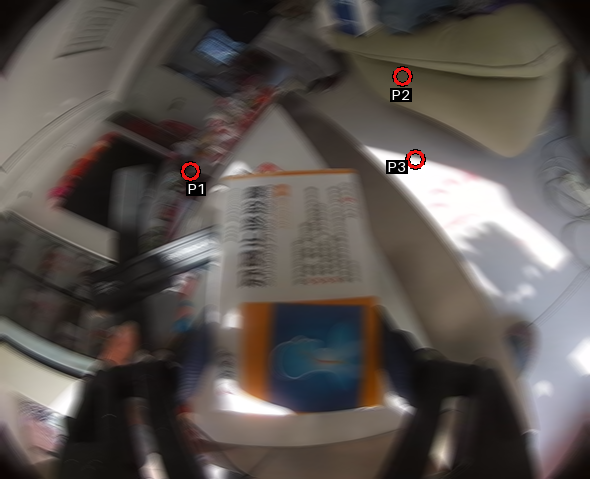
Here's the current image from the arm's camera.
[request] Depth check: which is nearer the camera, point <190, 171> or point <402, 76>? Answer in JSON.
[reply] {"value": "point <402, 76>"}
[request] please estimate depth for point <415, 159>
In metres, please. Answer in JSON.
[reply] {"value_m": 0.82}
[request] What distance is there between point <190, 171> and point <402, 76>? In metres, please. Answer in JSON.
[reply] {"value_m": 3.25}
